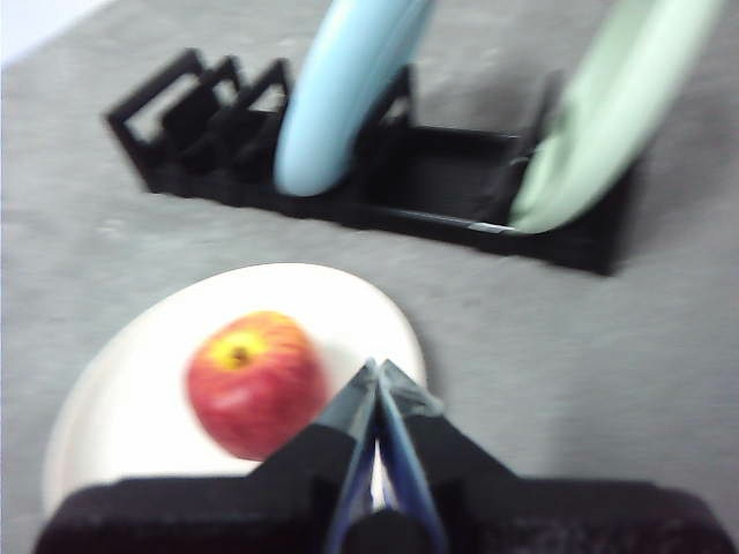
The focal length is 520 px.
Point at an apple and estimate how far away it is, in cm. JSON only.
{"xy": [258, 387], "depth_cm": 23.9}
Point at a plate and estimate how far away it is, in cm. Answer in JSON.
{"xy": [127, 424], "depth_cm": 30.2}
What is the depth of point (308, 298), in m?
0.338
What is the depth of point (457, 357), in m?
0.307
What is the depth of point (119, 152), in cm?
52.1
